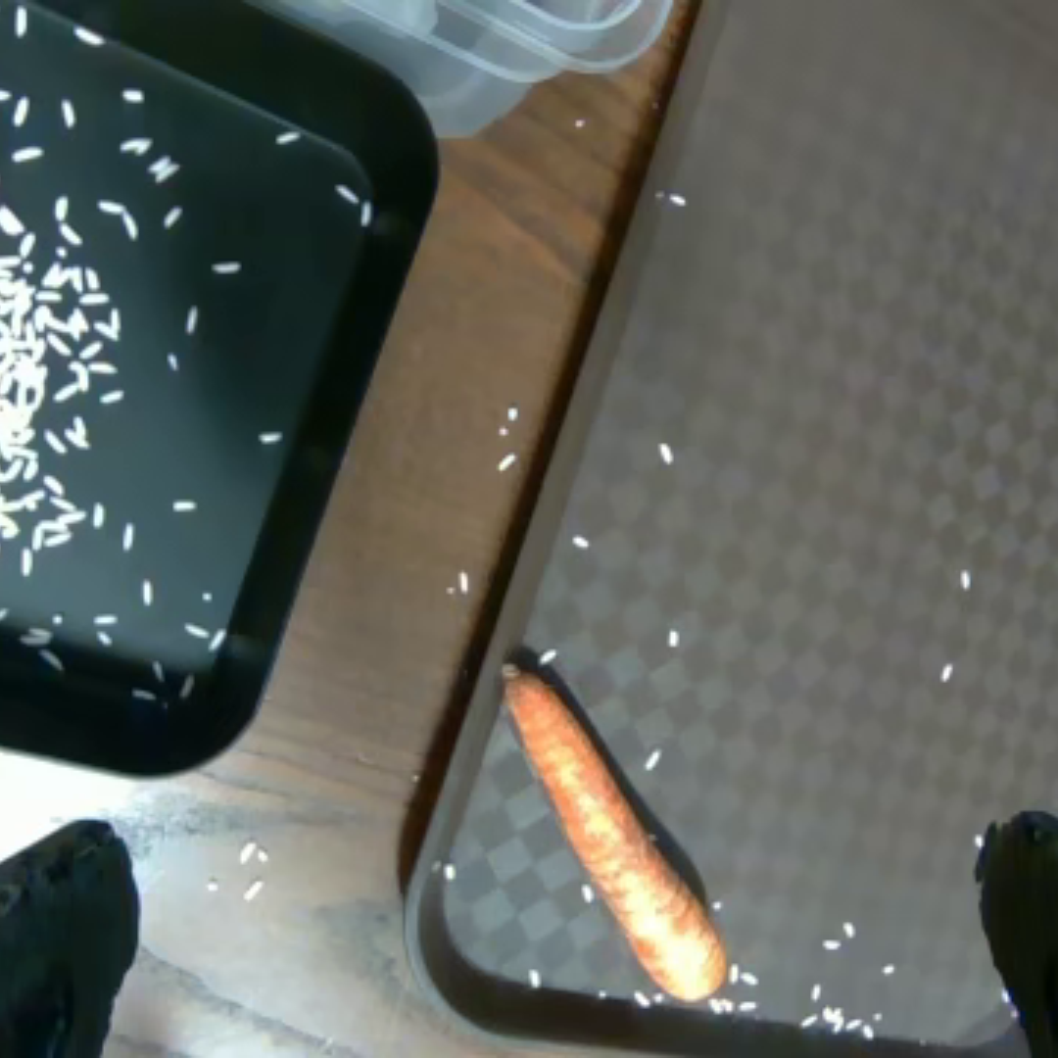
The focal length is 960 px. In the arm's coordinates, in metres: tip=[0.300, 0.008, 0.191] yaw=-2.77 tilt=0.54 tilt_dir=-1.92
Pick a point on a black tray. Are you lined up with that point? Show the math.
Black tray: pixel (245, 77)
Spot straight below the gripper: (295, 606)
Gap right in the image ≈ -0.016 m
Gap up in the image ≈ 0.145 m
Image right, in the arm's axes = (cos(yaw), sin(yaw)) = (cos(-2.77), sin(-2.77)) = (-0.932, -0.363)
Image up, in the arm's axes = (-sin(yaw), cos(yaw)) = (0.363, -0.932)
Move = gap right · image right + gap up · image up = -0.016 · (-0.932, -0.363) + 0.145 · (0.363, -0.932) = (0.068, -0.129) m
Goal = tip + move = (0.300, 0.008) + (0.068, -0.129) = (0.368, -0.121) m
Length of the move = √(0.068² + (-0.129)²) = 0.146 m
Lined up (within 0.02 m)? 0.146 ≥ 0.02, so no
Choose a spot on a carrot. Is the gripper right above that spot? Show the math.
Carrot: pixel (650, 900)
Spot straight below the gripper: (295, 606)
Gap right in the image ≈ 0.105 m
Gap up in the image ≈ -0.094 m
Image right, in the arm's axes = (cos(yaw), sin(yaw)) = (cos(-2.77), sin(-2.77)) = (-0.932, -0.363)
Image up, in the arm's axes = (-sin(yaw), cos(yaw)) = (0.363, -0.932)
Move = gap right · image right + gap up · image up = 0.105 · (-0.932, -0.363) + (-0.094) · (0.363, -0.932) = (-0.132, 0.049) m
Goal = tip + move = (0.300, 0.008) + (-0.132, 0.049) = (0.168, 0.057) m
Length of the move = √((-0.132)² + 0.049²) = 0.141 m
Lined up (within 0.02 m)? 0.141 ≥ 0.02, so no
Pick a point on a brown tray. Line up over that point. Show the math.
Brown tray: pixel (944, 327)
Spot straight below the gripper: (295, 606)
Gap right in the image ≈ 0.232 m
Gap up in the image ≈ 0.096 m
Image right, in the arm's axes = (cos(yaw), sin(yaw)) = (cos(-2.77), sin(-2.77)) = (-0.932, -0.363)
Image up, in the arm's axes = (-sin(yaw), cos(yaw)) = (0.363, -0.932)
Move = gap right · image right + gap up · image up = 0.232 · (-0.932, -0.363) + 0.096 · (0.363, -0.932) = (-0.181, -0.174) m
Goal = tip + move = (0.300, 0.008) + (-0.181, -0.174) = (0.119, -0.166) m
Length of the move = √((-0.181)² + (-0.174)²) = 0.251 m
Lined up before the move (within 0.02 m)? 0.251 ≥ 0.02, so no
